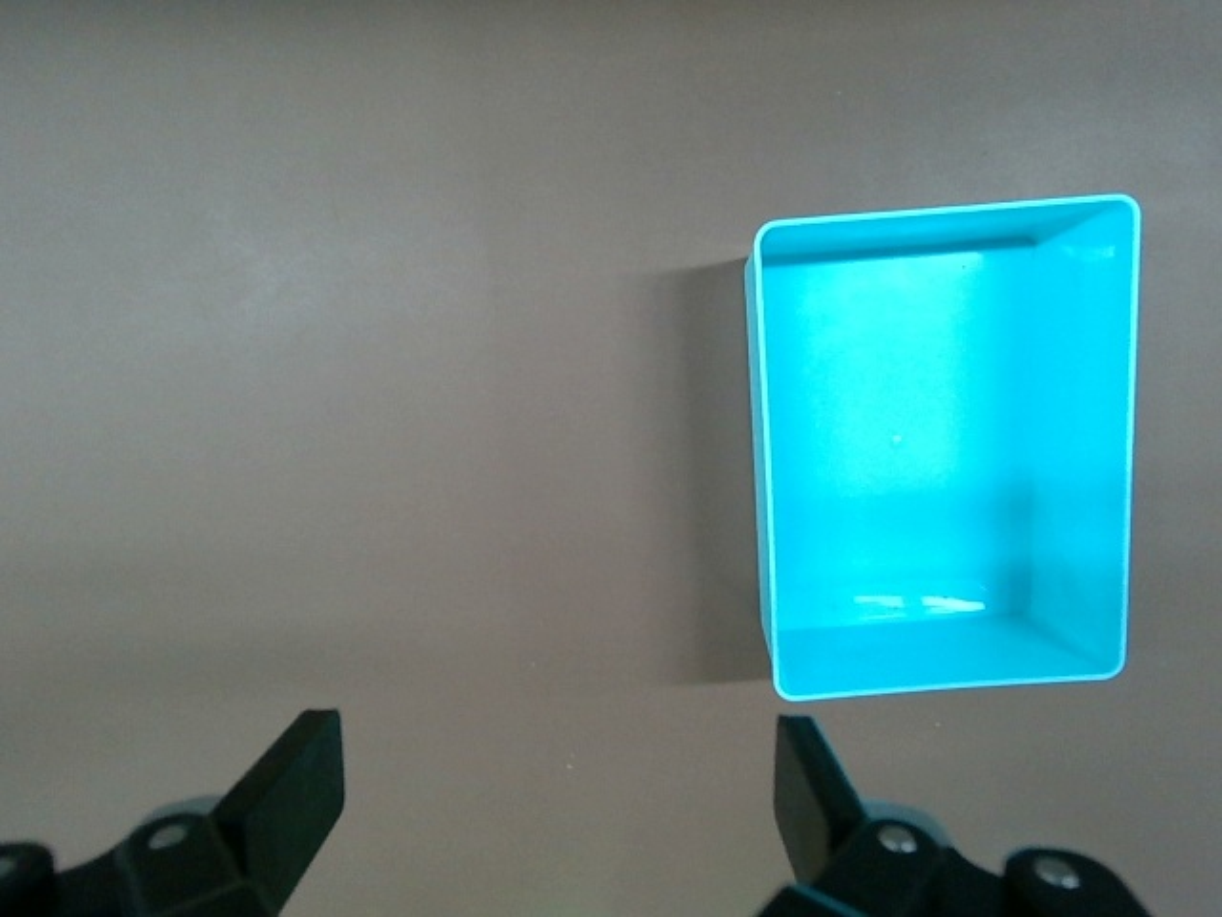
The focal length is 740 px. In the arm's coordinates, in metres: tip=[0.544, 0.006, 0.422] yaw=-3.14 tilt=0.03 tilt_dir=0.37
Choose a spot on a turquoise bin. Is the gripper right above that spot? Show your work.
Turquoise bin: pixel (764, 478)
Going straight down, the gripper lands at: (612, 468)
Offset right in the image ≈ 0.105 m
Offset up in the image ≈ 0.005 m
Image right, in the arm's axes = (cos(yaw), sin(yaw)) = (cos(-3.14), sin(-3.14)) = (-1.000, -0.002)
Image up, in the arm's axes = (-sin(yaw), cos(yaw)) = (0.002, -1.000)
Move = offset right * image right + offset up * image up = 0.105 * (-1.000, -0.002) + 0.005 * (0.002, -1.000) = (-0.105, -0.005) m
Goal = tip + move = (0.544, 0.006) + (-0.105, -0.005) = (0.439, 0.001) m
Length of the move = sqrt((-0.105)^2 + (-0.005)^2) = 0.105 m
Lined up (within 0.02 m)? 0.105 >= 0.02, so no
